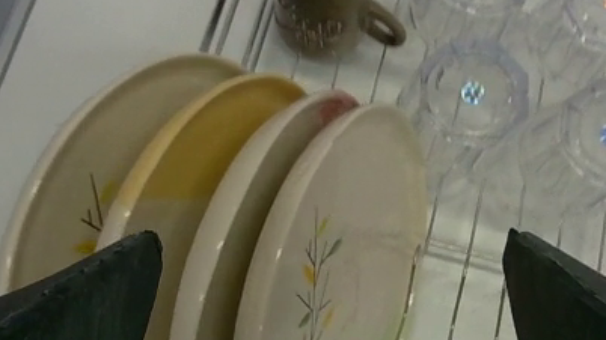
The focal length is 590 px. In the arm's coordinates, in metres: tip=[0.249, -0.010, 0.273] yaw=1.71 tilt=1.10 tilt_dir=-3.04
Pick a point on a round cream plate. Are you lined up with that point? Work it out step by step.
Round cream plate: pixel (327, 280)
Spot straight below the gripper: (320, 292)
Error right in the picture ≈ 0.003 m
Error up in the picture ≈ 0.007 m
Picture right, in the arm's axes = (cos(yaw), sin(yaw)) = (cos(1.71), sin(1.71)) = (-0.139, 0.990)
Picture up, in the arm's axes = (-sin(yaw), cos(yaw)) = (-0.990, -0.139)
Move = error right × picture right + error up × picture up = 0.003 × (-0.139, 0.990) + 0.007 × (-0.990, -0.139) = (-0.007, 0.002) m
Target = tip + move = (0.249, -0.010) + (-0.007, 0.002) = (0.242, -0.008) m
Distance to move = √((-0.007)² + 0.002²) = 0.007 m
Lined up (within 0.02 m)? 0.007 < 0.02, so yes
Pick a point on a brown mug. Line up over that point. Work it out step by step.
Brown mug: pixel (324, 9)
Spot straight below the gripper: (320, 292)
Error right in the picture ≈ 0.001 m
Error up in the picture ≈ 0.172 m
Picture right, in the arm's axes = (cos(yaw), sin(yaw)) = (cos(1.71), sin(1.71)) = (-0.139, 0.990)
Picture up, in the arm's axes = (-sin(yaw), cos(yaw)) = (-0.990, -0.139)
Move = error right × picture right + error up × picture up = 0.001 × (-0.139, 0.990) + 0.172 × (-0.990, -0.139) = (-0.170, -0.023) m
Target = tip + move = (0.249, -0.010) + (-0.170, -0.023) = (0.079, -0.033) m
Distance to move = √((-0.170)² + (-0.023)²) = 0.172 m
Already lined up (within 0.02 m)? 0.172 ≥ 0.02, so no
